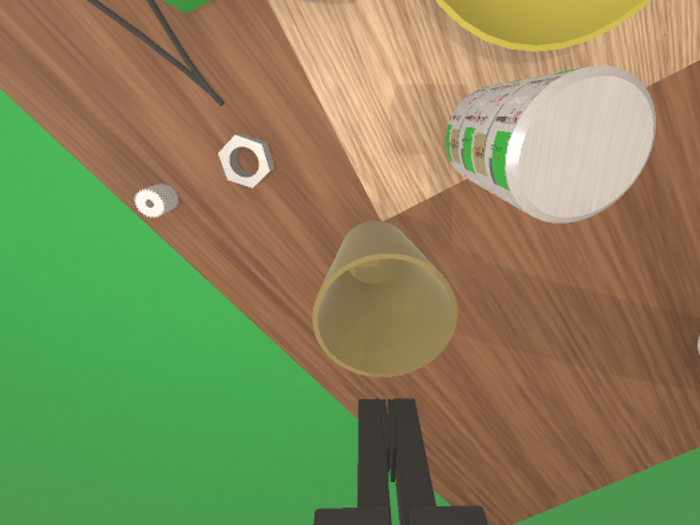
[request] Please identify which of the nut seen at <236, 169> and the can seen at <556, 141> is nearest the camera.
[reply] The can
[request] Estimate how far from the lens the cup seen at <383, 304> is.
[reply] 27.9 centimetres
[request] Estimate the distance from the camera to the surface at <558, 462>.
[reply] 40.7 centimetres
